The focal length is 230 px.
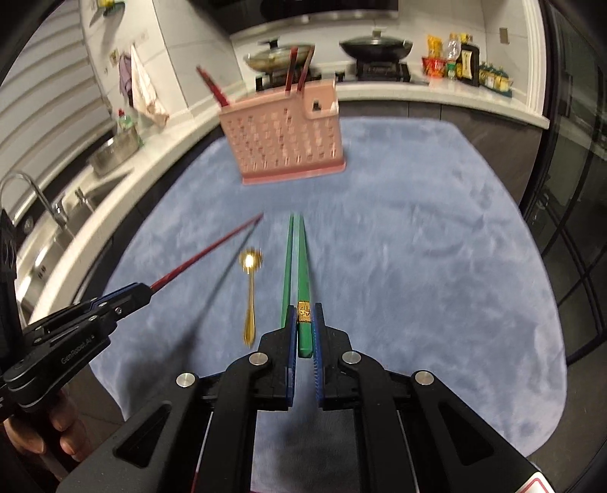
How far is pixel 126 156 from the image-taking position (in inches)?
25.64

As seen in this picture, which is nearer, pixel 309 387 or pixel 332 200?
pixel 309 387

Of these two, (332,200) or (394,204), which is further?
(332,200)

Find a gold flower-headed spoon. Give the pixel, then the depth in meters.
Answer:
[250, 288], 0.260 meters

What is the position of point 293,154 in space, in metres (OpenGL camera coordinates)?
(-0.019, 0.160, -0.351)

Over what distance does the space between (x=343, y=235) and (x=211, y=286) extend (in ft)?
0.57

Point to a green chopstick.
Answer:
(302,258)

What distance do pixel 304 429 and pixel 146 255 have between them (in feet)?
1.19

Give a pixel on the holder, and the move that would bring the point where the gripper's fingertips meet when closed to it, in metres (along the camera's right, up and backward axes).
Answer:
[285, 144], offset (-0.032, 0.208, -0.208)

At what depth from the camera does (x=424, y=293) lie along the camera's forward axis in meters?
0.21

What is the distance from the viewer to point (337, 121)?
311 millimetres

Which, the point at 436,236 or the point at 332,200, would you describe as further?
the point at 332,200

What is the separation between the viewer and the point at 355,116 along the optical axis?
27.22 inches

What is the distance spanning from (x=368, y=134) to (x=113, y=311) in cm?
52.7

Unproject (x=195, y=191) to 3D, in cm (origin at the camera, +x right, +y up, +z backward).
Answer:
(-22.6, 13.1, -43.8)

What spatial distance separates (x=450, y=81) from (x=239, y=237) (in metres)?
1.13

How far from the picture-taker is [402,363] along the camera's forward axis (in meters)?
0.18

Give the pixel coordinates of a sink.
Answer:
(57,224)

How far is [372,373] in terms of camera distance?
0.07 metres

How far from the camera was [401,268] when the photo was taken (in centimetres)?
23.8

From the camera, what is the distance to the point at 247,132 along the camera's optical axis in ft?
1.06
